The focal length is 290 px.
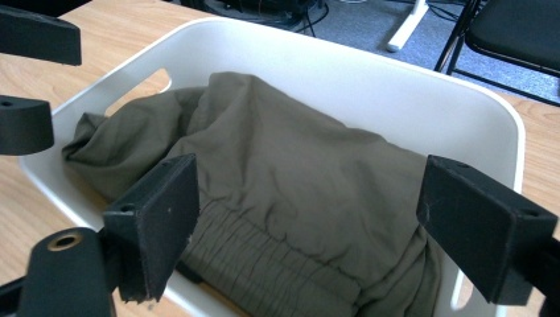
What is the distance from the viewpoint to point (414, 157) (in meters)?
0.23

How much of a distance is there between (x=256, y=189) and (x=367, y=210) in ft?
0.27

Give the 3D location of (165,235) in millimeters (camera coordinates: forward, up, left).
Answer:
(71, -19, 28)

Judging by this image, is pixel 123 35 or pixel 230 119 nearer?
pixel 230 119

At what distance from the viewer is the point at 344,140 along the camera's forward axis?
25.8 centimetres

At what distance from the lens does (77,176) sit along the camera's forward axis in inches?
8.08

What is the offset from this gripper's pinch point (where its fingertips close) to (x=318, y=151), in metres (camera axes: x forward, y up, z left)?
(0.147, 0.013, -0.027)

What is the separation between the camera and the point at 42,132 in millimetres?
113

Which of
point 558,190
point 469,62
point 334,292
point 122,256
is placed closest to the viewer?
point 122,256

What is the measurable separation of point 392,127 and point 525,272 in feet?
0.63

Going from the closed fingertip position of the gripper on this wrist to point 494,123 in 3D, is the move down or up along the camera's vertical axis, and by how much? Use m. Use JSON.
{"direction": "up", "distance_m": 0.029}

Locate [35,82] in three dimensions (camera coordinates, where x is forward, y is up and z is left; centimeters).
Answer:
(38.1, 10.1, 32.7)

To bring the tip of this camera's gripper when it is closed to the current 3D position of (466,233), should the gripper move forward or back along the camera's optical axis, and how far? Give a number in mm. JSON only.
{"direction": "back", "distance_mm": 40}

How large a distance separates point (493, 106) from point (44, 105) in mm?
240

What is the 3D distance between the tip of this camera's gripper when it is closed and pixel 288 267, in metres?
0.10

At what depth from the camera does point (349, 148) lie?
25.4 cm

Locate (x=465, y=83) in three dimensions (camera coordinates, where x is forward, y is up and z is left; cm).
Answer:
(19.4, 5.1, -12.7)

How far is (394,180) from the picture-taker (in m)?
0.20

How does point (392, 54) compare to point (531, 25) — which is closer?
point (531, 25)

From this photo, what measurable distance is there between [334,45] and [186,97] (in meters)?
0.13

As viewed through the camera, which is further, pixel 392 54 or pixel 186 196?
pixel 392 54

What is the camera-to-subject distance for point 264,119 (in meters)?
0.27

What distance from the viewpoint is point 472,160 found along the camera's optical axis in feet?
0.67

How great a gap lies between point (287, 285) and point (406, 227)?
0.08 m

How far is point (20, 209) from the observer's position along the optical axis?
0.26m

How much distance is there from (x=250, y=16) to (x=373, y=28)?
0.68m

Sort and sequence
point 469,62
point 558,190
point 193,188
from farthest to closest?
point 469,62, point 558,190, point 193,188
